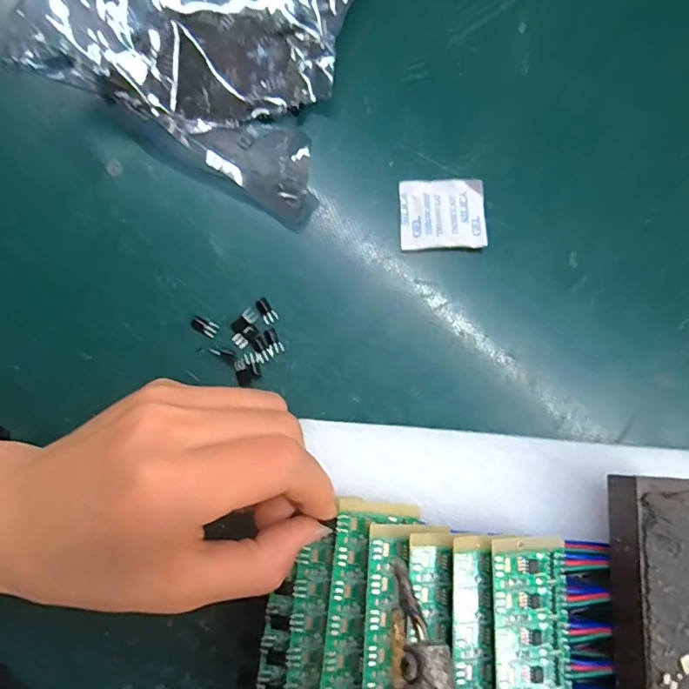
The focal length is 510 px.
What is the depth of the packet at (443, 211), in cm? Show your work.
Opposite edges: (399, 215), (485, 215)
Real size: about 4.1 cm
Size in pixels = 485 - 399 = 86 px
Depth = focal length * real size / size in pixels = 510 * 4.1 / 86 = 24.3 cm
